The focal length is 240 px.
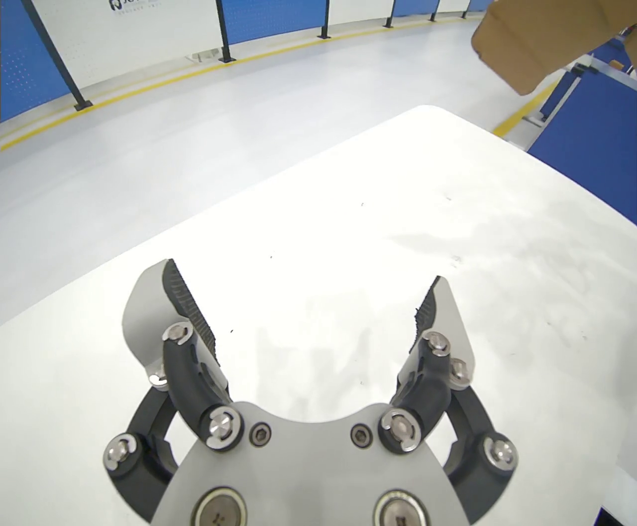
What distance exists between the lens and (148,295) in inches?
3.60

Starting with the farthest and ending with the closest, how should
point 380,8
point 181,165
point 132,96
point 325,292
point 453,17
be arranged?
1. point 453,17
2. point 380,8
3. point 132,96
4. point 181,165
5. point 325,292

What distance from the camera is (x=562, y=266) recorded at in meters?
0.344

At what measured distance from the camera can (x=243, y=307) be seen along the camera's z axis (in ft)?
0.945

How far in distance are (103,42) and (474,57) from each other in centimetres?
402.7

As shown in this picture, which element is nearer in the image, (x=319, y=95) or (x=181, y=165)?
(x=181, y=165)

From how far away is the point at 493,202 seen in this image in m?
0.412

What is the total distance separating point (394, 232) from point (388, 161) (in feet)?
0.593

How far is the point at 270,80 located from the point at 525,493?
279.5 cm

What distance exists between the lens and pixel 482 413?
77 mm

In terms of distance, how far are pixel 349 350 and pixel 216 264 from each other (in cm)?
20.1

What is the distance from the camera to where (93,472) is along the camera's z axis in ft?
0.640

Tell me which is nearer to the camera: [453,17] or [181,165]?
[181,165]

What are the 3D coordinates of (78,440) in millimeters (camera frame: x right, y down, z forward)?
(-223, 165, 207)

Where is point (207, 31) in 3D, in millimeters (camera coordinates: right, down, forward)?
(-959, -2220, 2076)

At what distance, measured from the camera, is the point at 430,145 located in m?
0.497

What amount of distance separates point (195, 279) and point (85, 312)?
132 mm

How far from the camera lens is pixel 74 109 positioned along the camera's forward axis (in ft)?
5.666

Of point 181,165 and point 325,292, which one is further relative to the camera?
point 181,165

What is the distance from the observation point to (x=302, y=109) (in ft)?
6.163

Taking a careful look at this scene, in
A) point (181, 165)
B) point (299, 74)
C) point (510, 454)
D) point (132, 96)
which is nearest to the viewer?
point (510, 454)

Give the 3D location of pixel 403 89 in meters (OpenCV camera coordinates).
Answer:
(0.880, -1.678, 2.167)

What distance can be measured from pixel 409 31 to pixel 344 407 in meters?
4.848
